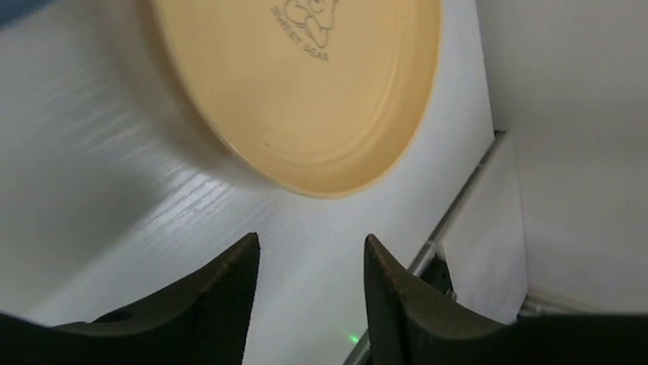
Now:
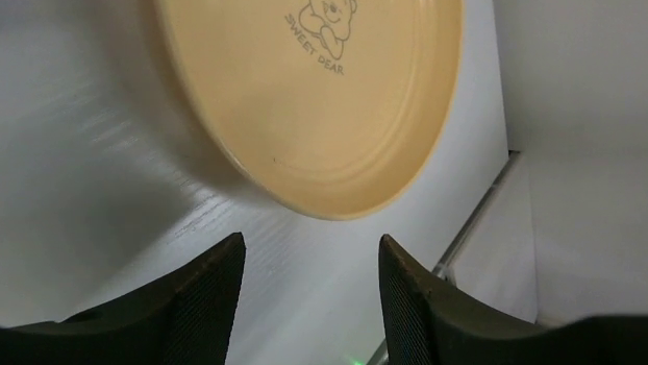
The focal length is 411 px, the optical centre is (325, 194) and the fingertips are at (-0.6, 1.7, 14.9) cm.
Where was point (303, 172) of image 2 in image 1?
[295, 156]
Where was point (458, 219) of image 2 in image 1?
[445, 199]
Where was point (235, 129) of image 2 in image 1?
[230, 117]
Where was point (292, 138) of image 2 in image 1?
[283, 123]
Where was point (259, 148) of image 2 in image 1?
[253, 134]
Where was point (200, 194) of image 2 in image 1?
[198, 178]
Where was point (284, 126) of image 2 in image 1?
[275, 113]
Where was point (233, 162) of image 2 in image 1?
[231, 149]
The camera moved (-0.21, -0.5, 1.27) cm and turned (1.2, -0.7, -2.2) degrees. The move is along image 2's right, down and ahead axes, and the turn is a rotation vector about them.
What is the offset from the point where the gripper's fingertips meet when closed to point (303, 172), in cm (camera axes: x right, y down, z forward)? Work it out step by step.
Match in image 1: (295, 156)
Lens distortion: small
Without the rotation = (295, 156) rotated by (-1.2, 0.7, 2.2) degrees = (301, 164)
Parallax in y = 164 − 172 = -8 px, too small to triangulate
Depth ≈ 19.4 cm
Right of the camera = (x − centre x) × depth / focal length = (303 − 325) × 19.4 / 411 = -1.0 cm
Down from the camera = (y − centre y) × depth / focal length = (172 − 194) × 19.4 / 411 = -1.0 cm
Offset = (right, down, depth) − fingertips = (-1.0, -1.0, 19.4) − (-0.6, 1.7, 14.9) = (-0.4, -2.7, 4.5) cm
Between the fingers? no
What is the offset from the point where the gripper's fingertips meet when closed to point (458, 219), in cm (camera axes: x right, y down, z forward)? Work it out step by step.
Match in image 1: (445, 199)
Lens distortion: small
Without the rotation = (445, 199) rotated by (-1.2, 0.7, 2.2) degrees = (450, 212)
Parallax in x = 450 − 458 = -8 px, too small to triangulate
Depth ≈ 35.1 cm
Right of the camera = (x − centre x) × depth / focal length = (458 − 325) × 35.1 / 411 = 11.4 cm
Down from the camera = (y − centre y) × depth / focal length = (219 − 194) × 35.1 / 411 = 2.1 cm
Offset = (right, down, depth) − fingertips = (11.4, 2.1, 35.1) − (-0.6, 1.7, 14.9) = (12.0, 0.4, 20.2) cm
Between the fingers? no
